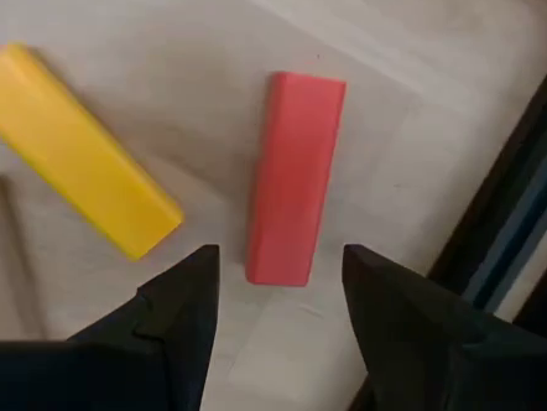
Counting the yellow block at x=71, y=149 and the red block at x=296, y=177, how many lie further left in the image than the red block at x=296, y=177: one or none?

one

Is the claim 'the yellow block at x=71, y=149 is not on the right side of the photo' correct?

yes

